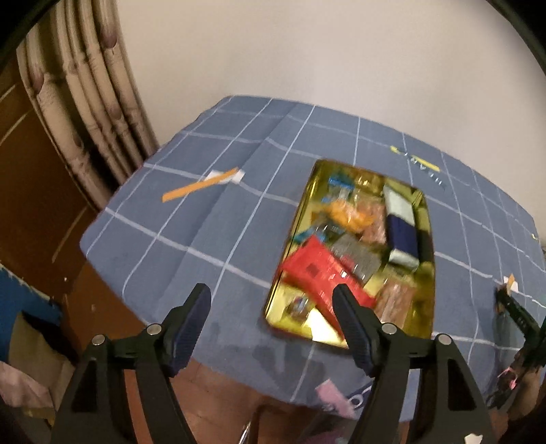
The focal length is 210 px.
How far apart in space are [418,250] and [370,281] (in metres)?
0.094

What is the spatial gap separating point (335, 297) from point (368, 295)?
0.158m

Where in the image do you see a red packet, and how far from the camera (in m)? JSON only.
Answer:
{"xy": [317, 269], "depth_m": 0.233}

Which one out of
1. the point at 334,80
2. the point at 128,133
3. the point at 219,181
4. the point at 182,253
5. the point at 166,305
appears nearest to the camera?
the point at 166,305

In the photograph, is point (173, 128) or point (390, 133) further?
point (173, 128)

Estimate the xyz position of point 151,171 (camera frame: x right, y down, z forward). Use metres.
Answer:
(-0.258, -0.130, 0.386)

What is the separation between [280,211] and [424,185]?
0.324 metres

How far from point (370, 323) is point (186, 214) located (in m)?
0.312

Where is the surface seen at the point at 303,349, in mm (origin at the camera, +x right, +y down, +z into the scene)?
(36, 133, 212)

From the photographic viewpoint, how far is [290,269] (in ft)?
0.750

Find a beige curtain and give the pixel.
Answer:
[91,113]

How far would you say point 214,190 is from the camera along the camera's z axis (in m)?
0.347

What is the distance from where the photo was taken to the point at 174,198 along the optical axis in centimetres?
34.1

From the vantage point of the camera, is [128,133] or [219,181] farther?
[128,133]

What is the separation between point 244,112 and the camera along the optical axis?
511mm

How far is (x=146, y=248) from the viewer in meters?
0.287

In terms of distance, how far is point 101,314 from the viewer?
726 millimetres

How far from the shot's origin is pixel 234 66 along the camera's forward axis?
50.1 centimetres

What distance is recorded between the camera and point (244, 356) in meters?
0.209
